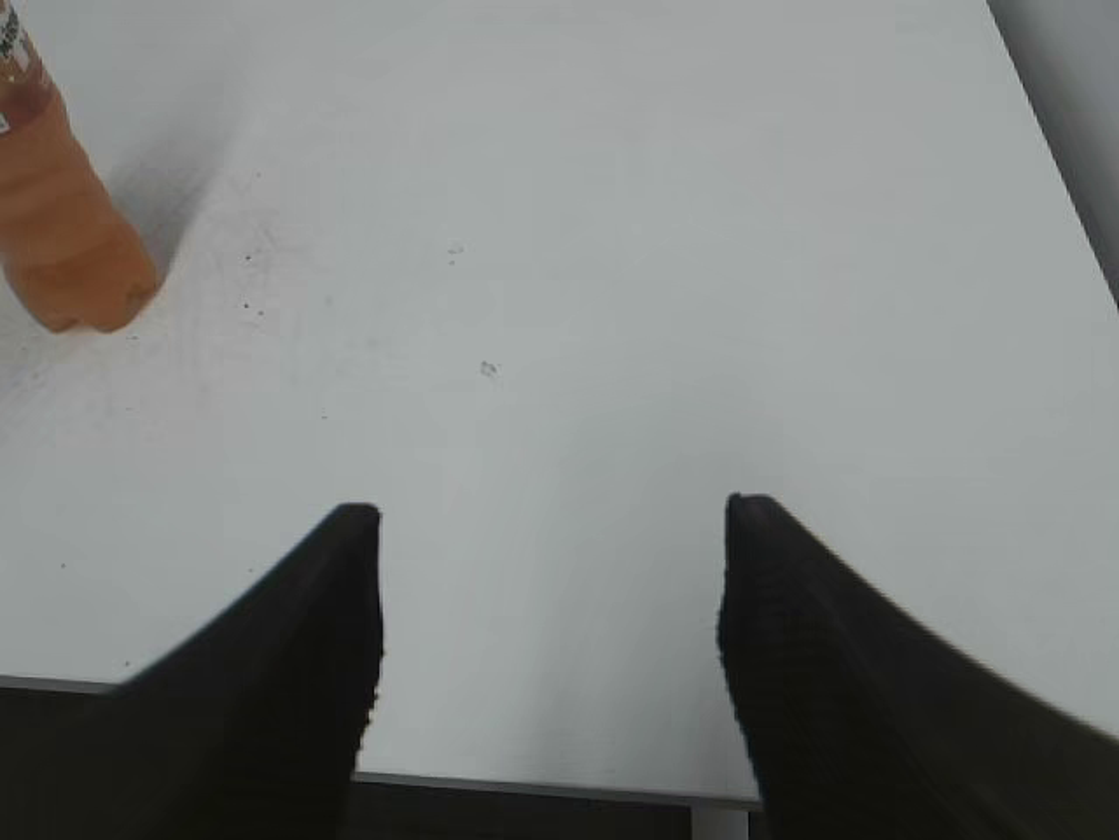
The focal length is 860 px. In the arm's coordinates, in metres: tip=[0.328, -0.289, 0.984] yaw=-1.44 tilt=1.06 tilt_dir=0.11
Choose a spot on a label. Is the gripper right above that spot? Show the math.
Label: at (25, 83)
Going straight down, the gripper lands at: (528, 838)
Gap right in the image ≈ -0.201 m
Gap up in the image ≈ 0.251 m
Image right, in the arm's axes = (cos(yaw), sin(yaw)) = (cos(-1.44), sin(-1.44)) = (0.130, -0.991)
Image up, in the arm's axes = (-sin(yaw), cos(yaw)) = (0.991, 0.130)
Move = gap right * image right + gap up * image up = -0.201 * (0.130, -0.991) + 0.251 * (0.991, 0.130) = (0.223, 0.232) m
New position = tip + move = (0.328, -0.289) + (0.223, 0.232) = (0.551, -0.057) m
Distance to move = sqrt(0.223^2 + 0.232^2) = 0.322 m
Lined up (within 0.02 m)? 0.322 >= 0.02, so no
